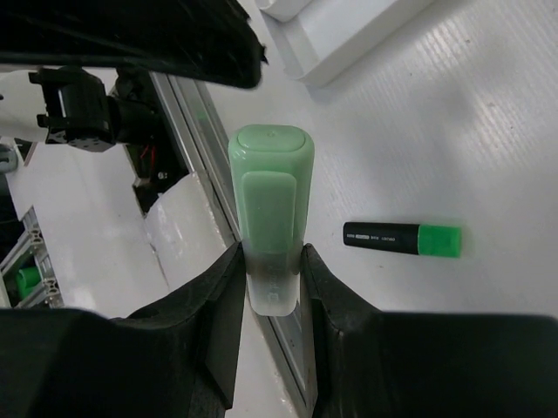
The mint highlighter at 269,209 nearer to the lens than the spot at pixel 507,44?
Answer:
Yes.
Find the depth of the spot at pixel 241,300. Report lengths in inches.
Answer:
I'd say 4.8 in.
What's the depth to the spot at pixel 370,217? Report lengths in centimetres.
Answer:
33.2 cm.
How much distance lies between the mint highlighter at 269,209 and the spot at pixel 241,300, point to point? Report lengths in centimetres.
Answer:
approx 3.9 cm
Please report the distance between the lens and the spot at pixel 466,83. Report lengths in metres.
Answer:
Close to 0.277 m.
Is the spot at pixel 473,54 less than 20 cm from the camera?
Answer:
No.
